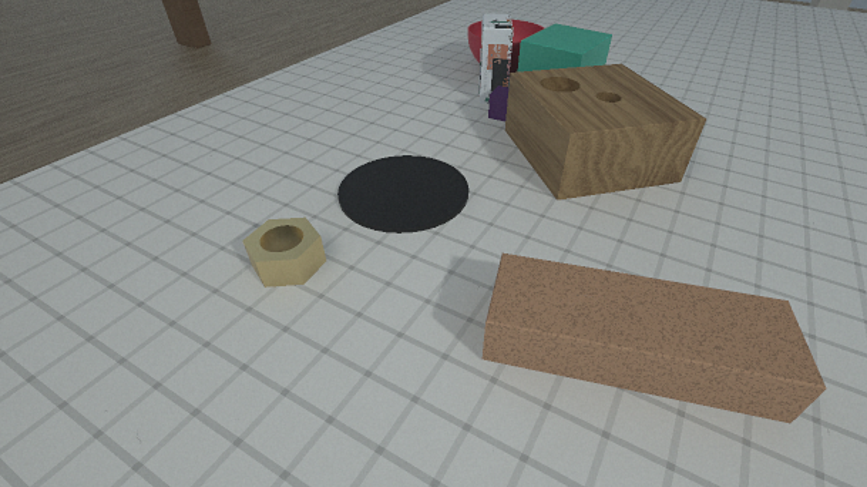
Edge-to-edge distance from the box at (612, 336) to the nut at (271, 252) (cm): 11
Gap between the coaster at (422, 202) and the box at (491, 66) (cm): 13
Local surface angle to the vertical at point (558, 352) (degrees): 0
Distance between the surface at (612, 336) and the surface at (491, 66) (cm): 32
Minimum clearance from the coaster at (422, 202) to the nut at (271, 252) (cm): 3
